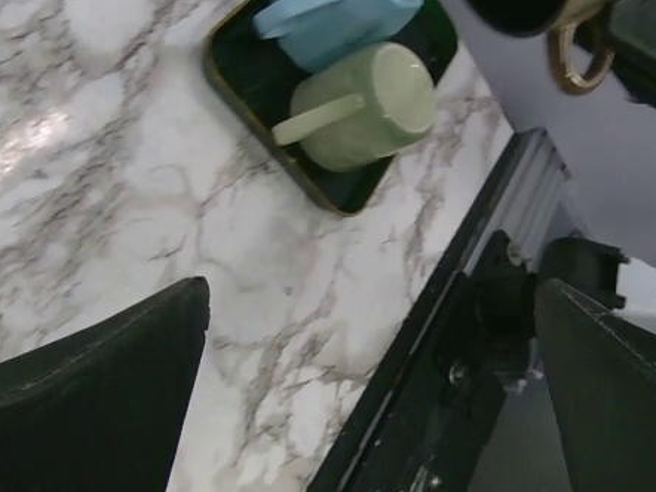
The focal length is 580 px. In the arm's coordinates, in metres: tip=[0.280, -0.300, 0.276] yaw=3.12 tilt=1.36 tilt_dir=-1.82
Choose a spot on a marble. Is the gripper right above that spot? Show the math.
Marble: at (88, 179)
Where the gripper would land: (39, 374)
Gap right in the image ≈ 0.002 m
Gap up in the image ≈ 0.114 m
Image right, in the arm's axes = (cos(yaw), sin(yaw)) = (cos(3.12), sin(3.12)) = (-1.000, 0.022)
Image up, in the arm's axes = (-sin(yaw), cos(yaw)) = (-0.022, -1.000)
Move = gap right × image right + gap up × image up = 0.002 × (-1.000, 0.022) + 0.114 × (-0.022, -1.000) = (-0.005, -0.114) m
Goal = tip + move = (0.280, -0.300) + (-0.005, -0.114) = (0.275, -0.414) m
Length of the move = √((-0.005)² + (-0.114)²) = 0.114 m
Lined up (within 0.02 m)? 0.114 ≥ 0.02, so no
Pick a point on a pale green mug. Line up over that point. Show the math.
Pale green mug: at (368, 106)
Where the gripper would land: (39, 374)
Gap right in the image ≈ 0.150 m
Gap up in the image ≈ 0.196 m
Image right, in the arm's axes = (cos(yaw), sin(yaw)) = (cos(3.12), sin(3.12)) = (-1.000, 0.022)
Image up, in the arm's axes = (-sin(yaw), cos(yaw)) = (-0.022, -1.000)
Move = gap right × image right + gap up × image up = 0.150 × (-1.000, 0.022) + 0.196 × (-0.022, -1.000) = (-0.154, -0.193) m
Goal = tip + move = (0.280, -0.300) + (-0.154, -0.193) = (0.126, -0.493) m
Length of the move = √((-0.154)² + (-0.193)²) = 0.247 m
Already lined up (within 0.02 m)? 0.247 ≥ 0.02, so no
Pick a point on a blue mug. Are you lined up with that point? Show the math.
Blue mug: at (352, 0)
Where the gripper would land: (39, 374)
Gap right in the image ≈ 0.123 m
Gap up in the image ≈ 0.272 m
Image right, in the arm's axes = (cos(yaw), sin(yaw)) = (cos(3.12), sin(3.12)) = (-1.000, 0.022)
Image up, in the arm's axes = (-sin(yaw), cos(yaw)) = (-0.022, -1.000)
Move = gap right × image right + gap up × image up = 0.123 × (-1.000, 0.022) + 0.272 × (-0.022, -1.000) = (-0.129, -0.269) m
Goal = tip + move = (0.280, -0.300) + (-0.129, -0.269) = (0.151, -0.569) m
Length of the move = √((-0.129)² + (-0.269)²) = 0.298 m
Lined up (within 0.02 m)? 0.298 ≥ 0.02, so no
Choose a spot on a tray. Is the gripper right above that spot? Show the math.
Tray: at (250, 72)
Where the gripper would land: (39, 374)
Gap right in the image ≈ 0.096 m
Gap up in the image ≈ 0.237 m
Image right, in the arm's axes = (cos(yaw), sin(yaw)) = (cos(3.12), sin(3.12)) = (-1.000, 0.022)
Image up, in the arm's axes = (-sin(yaw), cos(yaw)) = (-0.022, -1.000)
Move = gap right × image right + gap up × image up = 0.096 × (-1.000, 0.022) + 0.237 × (-0.022, -1.000) = (-0.101, -0.235) m
Goal = tip + move = (0.280, -0.300) + (-0.101, -0.235) = (0.179, -0.535) m
Length of the move = √((-0.101)² + (-0.235)²) = 0.256 m
Lined up (within 0.02 m)? 0.256 ≥ 0.02, so no
